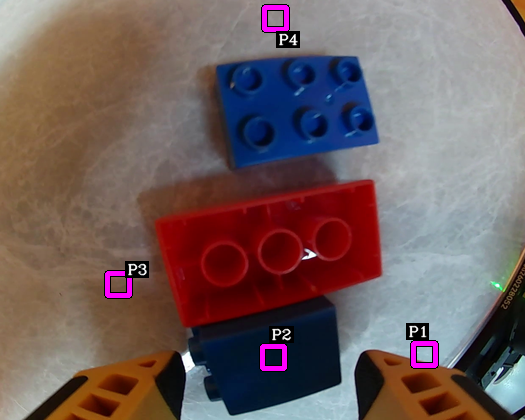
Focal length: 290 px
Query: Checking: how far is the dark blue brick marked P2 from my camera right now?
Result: Around 0.070 metres.
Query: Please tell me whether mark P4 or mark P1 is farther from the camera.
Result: Mark P1.
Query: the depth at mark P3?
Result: Around 0.090 metres.
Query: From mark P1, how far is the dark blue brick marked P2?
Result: Around 0.111 metres.
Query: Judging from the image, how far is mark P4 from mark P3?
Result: Around 0.117 metres.
